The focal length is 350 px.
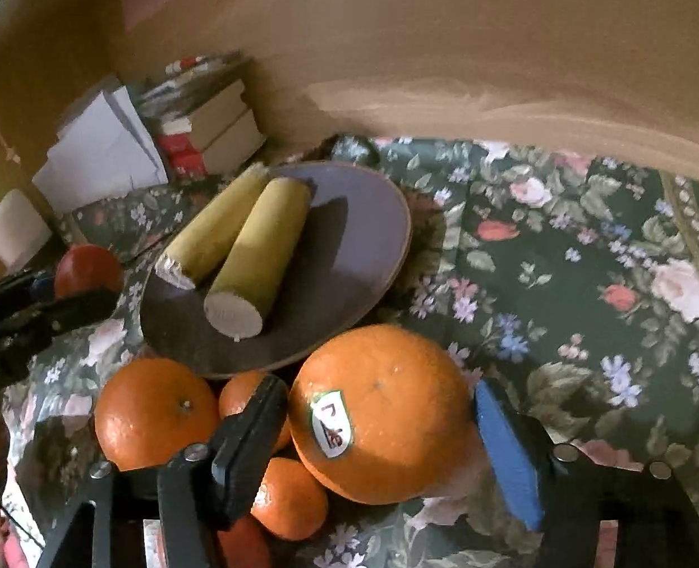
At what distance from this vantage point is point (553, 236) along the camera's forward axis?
19.3 cm

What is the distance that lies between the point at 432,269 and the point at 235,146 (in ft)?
0.951

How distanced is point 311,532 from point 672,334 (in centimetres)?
20.2

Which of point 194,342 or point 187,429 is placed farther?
point 194,342

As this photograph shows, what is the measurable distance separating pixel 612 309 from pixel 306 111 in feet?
1.155

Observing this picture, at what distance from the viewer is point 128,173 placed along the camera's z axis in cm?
34.1

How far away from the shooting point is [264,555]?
0.312 ft

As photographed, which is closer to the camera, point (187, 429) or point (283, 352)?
point (187, 429)

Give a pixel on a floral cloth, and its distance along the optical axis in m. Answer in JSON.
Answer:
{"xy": [585, 292], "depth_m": 0.159}

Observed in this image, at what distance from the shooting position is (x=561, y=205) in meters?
0.225

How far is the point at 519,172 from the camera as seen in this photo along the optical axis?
253 millimetres

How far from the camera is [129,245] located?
312 mm

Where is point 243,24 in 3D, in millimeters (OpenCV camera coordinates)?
(-124, -285, 289)

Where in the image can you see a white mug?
[15, 236]

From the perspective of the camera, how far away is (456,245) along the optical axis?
200 millimetres

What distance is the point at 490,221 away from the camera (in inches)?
8.48

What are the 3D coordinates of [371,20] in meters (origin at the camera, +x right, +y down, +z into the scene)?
(0.014, -0.241, 0.249)

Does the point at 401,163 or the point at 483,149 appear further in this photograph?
the point at 401,163

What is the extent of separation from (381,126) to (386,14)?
0.398ft
